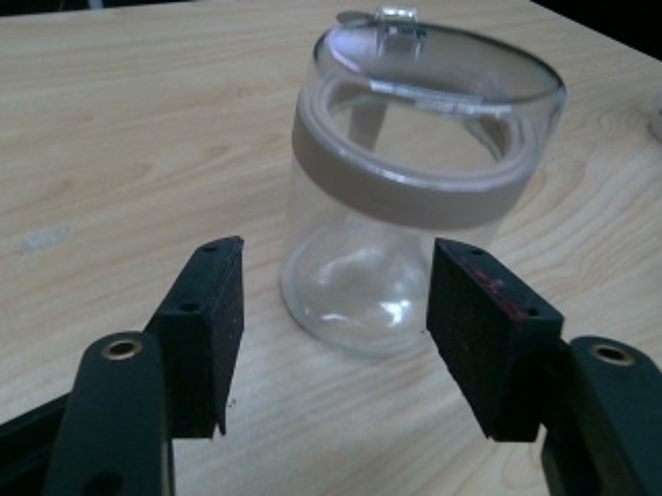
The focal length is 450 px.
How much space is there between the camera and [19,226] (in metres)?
0.208

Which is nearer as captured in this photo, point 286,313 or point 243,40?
point 286,313

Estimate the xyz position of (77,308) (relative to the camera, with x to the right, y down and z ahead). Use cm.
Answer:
(-10.8, 2.6, 18.3)

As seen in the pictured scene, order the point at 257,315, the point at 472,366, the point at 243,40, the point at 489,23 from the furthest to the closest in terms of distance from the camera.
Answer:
the point at 489,23
the point at 243,40
the point at 257,315
the point at 472,366

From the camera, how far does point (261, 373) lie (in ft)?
0.584

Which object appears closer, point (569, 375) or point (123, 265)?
point (569, 375)

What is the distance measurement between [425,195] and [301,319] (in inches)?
3.32

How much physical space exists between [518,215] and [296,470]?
0.629 ft

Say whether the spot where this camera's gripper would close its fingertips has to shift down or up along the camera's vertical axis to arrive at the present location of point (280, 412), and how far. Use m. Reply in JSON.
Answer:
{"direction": "down", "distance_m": 0.055}

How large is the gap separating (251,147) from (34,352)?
166mm

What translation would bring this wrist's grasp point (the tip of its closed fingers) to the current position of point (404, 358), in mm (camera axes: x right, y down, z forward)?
(31, 39, 80)

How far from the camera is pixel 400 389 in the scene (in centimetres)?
18.4

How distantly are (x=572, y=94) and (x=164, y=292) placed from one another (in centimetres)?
37.3

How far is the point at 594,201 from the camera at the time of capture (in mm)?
292

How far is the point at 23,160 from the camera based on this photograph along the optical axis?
23.9 centimetres

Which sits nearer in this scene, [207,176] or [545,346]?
[545,346]

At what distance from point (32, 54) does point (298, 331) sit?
0.302 metres

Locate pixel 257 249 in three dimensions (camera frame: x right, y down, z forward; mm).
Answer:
(-37, 1, 222)

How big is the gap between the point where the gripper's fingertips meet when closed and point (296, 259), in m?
0.085

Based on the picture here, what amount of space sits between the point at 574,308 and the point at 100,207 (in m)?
0.243

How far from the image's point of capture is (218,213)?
0.769 feet

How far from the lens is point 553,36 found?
48.7 centimetres

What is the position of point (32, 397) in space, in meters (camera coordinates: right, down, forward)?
(-0.110, 0.055, 0.156)

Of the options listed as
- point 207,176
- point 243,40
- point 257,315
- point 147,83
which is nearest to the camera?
point 257,315

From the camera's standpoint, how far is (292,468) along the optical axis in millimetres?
156

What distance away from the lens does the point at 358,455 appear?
0.163m

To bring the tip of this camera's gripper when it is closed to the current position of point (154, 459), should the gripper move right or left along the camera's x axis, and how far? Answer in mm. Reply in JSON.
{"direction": "left", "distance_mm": 19}
